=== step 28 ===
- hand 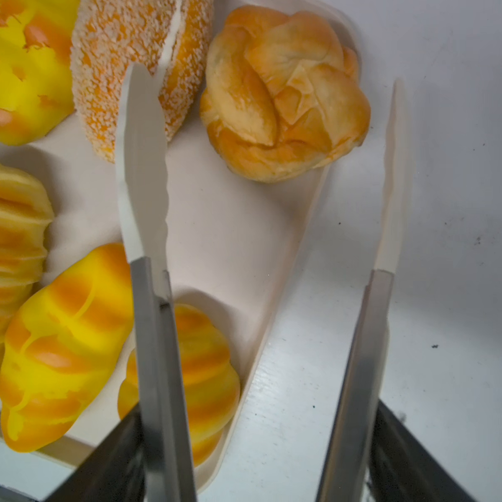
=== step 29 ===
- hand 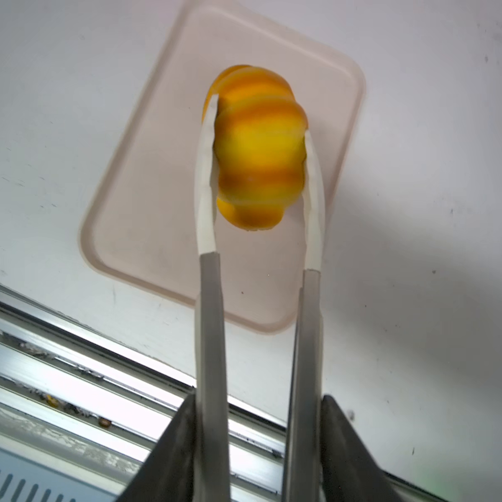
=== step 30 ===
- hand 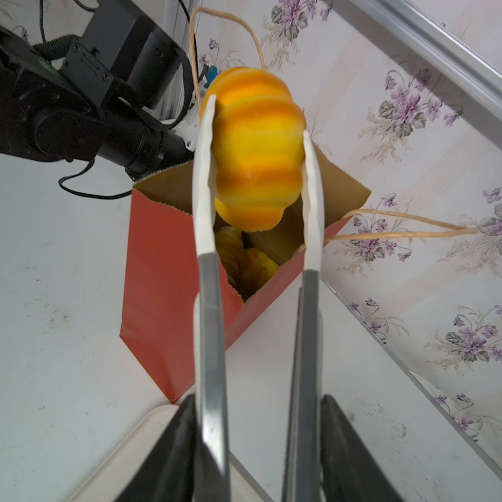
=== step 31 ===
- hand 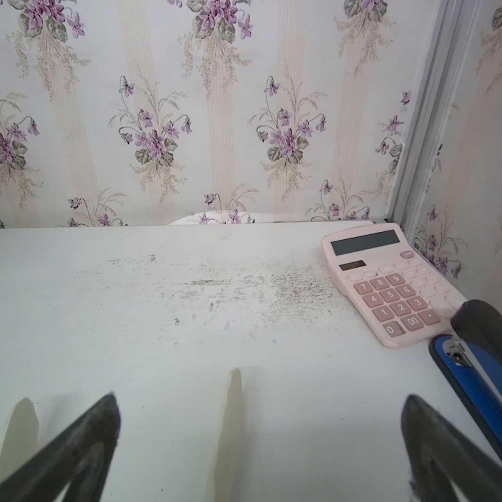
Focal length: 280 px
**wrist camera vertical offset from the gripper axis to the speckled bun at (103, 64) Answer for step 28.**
10.2cm up

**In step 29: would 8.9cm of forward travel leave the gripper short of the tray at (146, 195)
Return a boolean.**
true

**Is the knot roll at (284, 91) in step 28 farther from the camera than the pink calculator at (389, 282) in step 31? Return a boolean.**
false

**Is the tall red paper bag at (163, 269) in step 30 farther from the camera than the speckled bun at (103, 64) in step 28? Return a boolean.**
true

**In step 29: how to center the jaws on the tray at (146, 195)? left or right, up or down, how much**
11.0cm left and 0.7cm up

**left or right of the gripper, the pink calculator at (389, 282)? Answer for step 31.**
right

